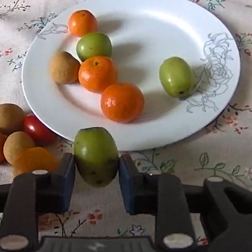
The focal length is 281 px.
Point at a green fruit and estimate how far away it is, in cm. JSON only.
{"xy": [95, 156], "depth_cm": 13.6}
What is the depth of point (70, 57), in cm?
24.5
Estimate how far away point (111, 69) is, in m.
0.23
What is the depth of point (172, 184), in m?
0.09
